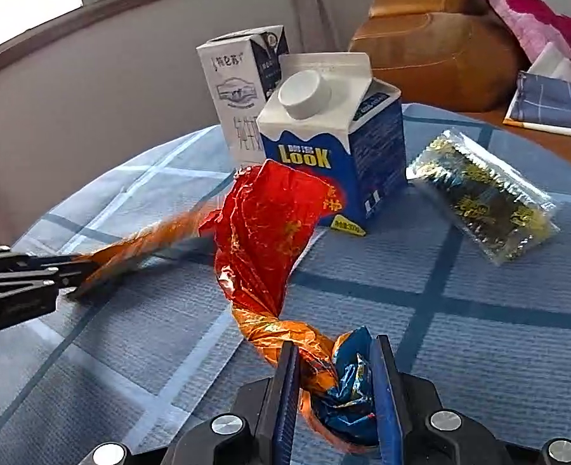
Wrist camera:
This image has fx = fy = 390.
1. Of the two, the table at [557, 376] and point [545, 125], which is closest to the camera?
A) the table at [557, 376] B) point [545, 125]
A
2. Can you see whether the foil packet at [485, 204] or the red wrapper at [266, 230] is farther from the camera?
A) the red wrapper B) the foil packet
B
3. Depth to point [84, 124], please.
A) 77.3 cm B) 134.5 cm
B
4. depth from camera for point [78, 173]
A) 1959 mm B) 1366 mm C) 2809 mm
B
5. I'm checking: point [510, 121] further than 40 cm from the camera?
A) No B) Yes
B
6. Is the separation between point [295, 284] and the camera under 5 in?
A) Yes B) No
B
